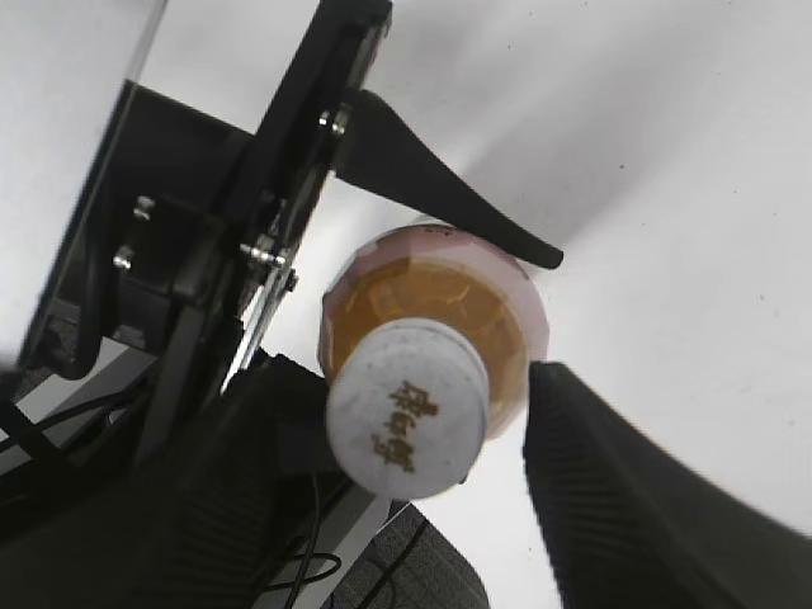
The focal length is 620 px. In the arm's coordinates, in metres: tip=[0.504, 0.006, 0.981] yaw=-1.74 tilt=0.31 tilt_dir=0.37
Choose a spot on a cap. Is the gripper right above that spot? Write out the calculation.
Cap: pixel (406, 425)
Where the gripper would land: (403, 411)
Gap right in the image: about 0.002 m
Gap up in the image: about 0.001 m
Image right, in the arm's axes = (cos(yaw), sin(yaw)) = (cos(-1.74), sin(-1.74)) = (-0.168, -0.986)
Image up, in the arm's axes = (-sin(yaw), cos(yaw)) = (0.986, -0.168)
Move = gap right * image right + gap up * image up = 0.002 * (-0.168, -0.986) + 0.001 * (0.986, -0.168) = (0.001, -0.002) m
Target = tip + move = (0.504, 0.006) + (0.001, -0.002) = (0.505, 0.004) m
Length of the move = sqrt(0.001^2 + (-0.002)^2) = 0.002 m
Lined up (within 0.02 m)? 0.002 < 0.02, so yes
